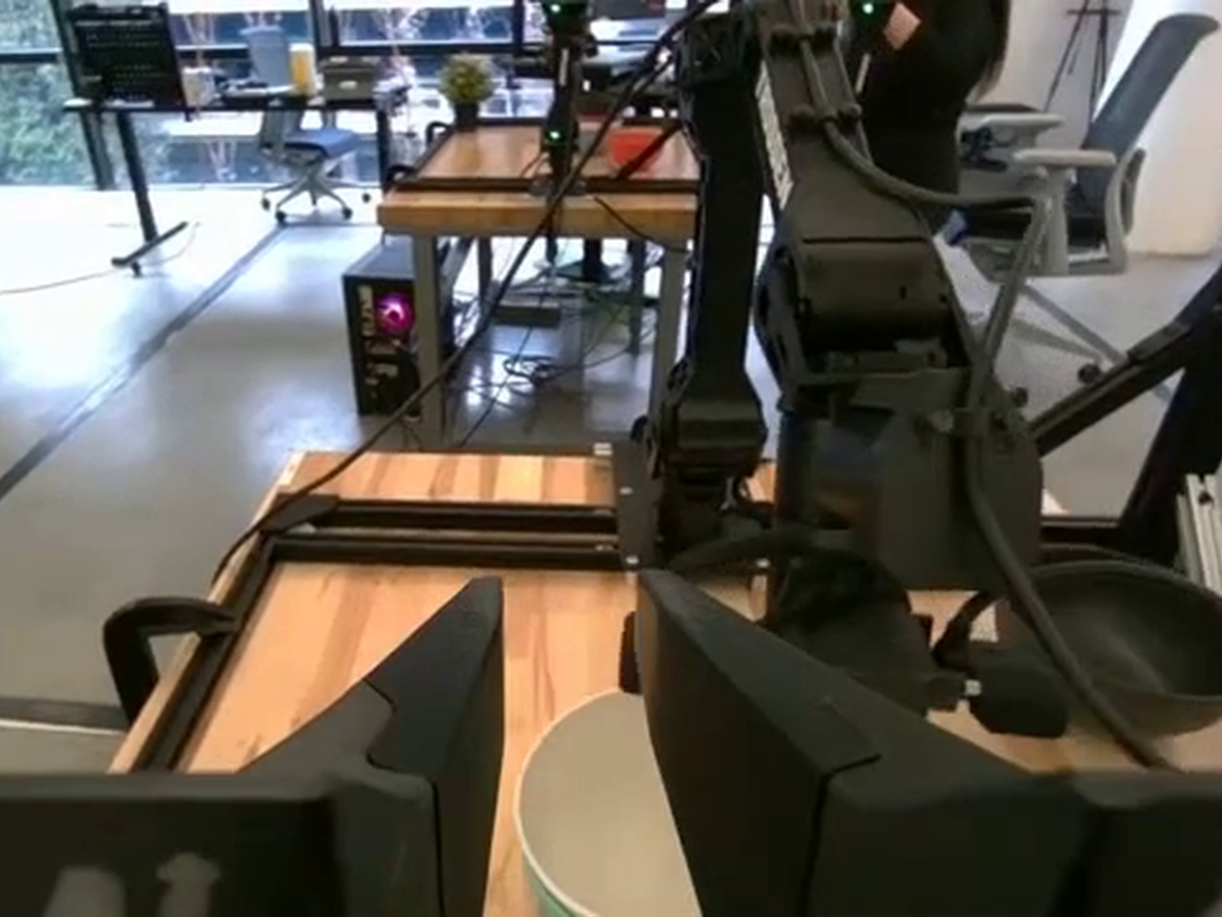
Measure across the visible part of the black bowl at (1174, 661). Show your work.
Actual span ≈ 12.9 cm
Opposite edges: (1109, 560), (1216, 722)
Apparent span = √((1216 − 1109)² + (722 − 560)²) = 194 px
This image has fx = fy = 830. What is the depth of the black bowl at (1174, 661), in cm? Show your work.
Depth = focal length × actual span ÷ apparent span = 830 × 12.9 ÷ 194 = 55.2 cm
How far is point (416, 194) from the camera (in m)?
1.900
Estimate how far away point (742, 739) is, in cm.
7.1
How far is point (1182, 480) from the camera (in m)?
0.625
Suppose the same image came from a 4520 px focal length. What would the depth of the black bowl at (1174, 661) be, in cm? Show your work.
Depth = focal length × actual span ÷ apparent span = 4520 × 12.9 ÷ 194 = 300.6 cm
